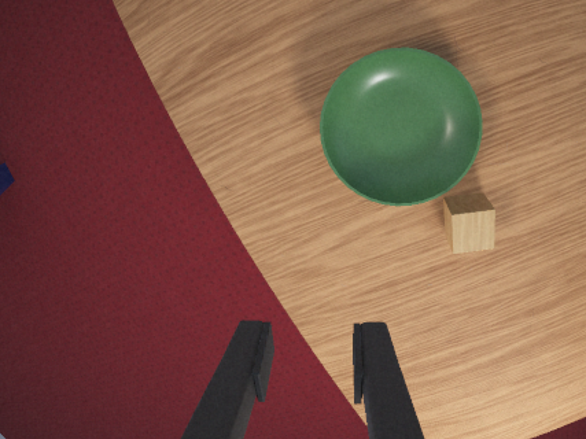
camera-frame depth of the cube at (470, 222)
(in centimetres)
Roughly 36.4 centimetres.

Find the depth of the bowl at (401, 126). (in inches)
The camera is 14.8 inches from the bowl at (401, 126).

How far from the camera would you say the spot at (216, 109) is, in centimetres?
It's about 40.2 centimetres away.

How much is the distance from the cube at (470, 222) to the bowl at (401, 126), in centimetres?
The distance is about 11.8 centimetres.

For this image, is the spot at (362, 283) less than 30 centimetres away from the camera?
no

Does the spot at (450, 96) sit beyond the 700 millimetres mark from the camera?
no

